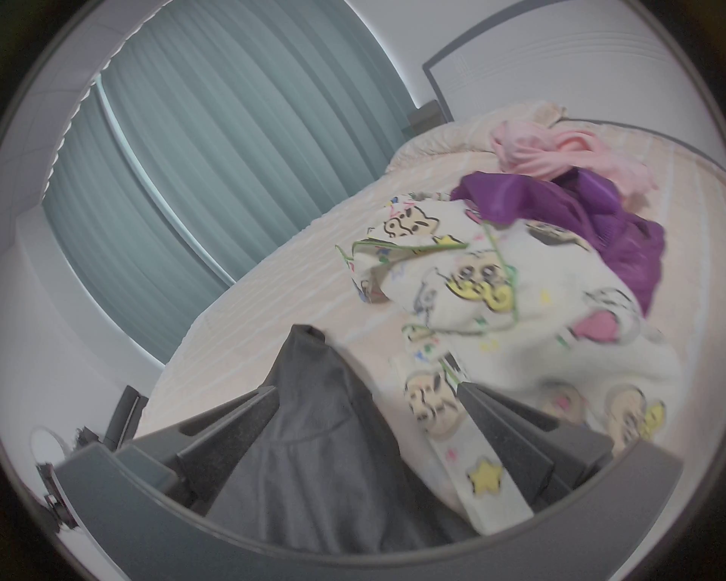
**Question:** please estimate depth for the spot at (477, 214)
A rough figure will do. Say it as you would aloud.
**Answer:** fourteen centimetres

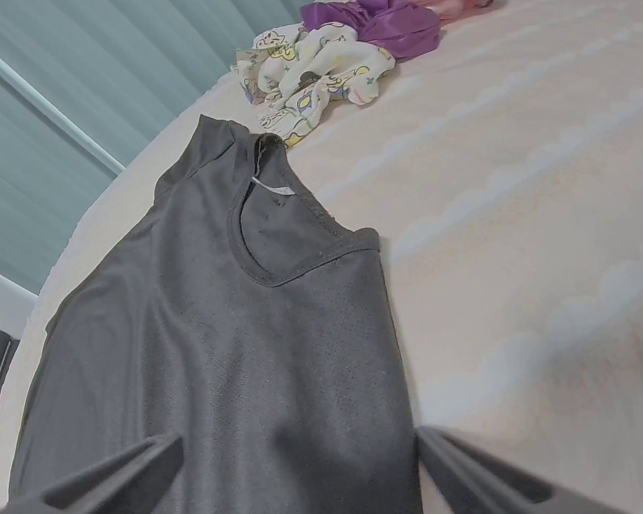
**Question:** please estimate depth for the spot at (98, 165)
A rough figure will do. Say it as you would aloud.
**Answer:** one hundred thirty-five centimetres

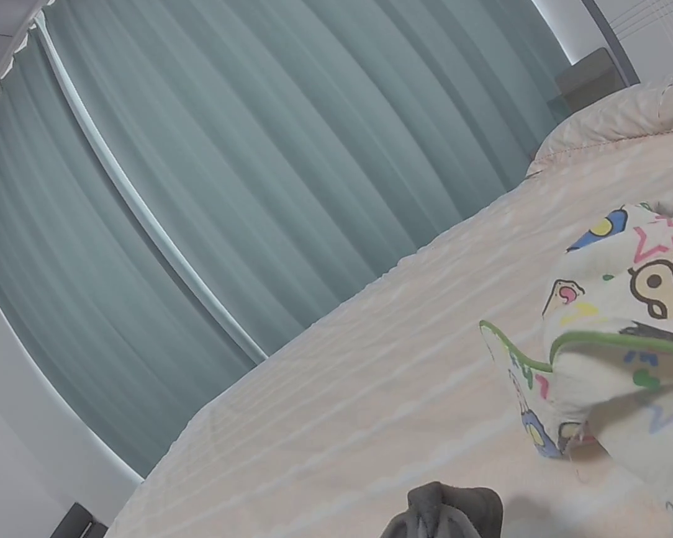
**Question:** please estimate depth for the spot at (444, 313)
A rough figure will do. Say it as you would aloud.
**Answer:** thirty-nine centimetres

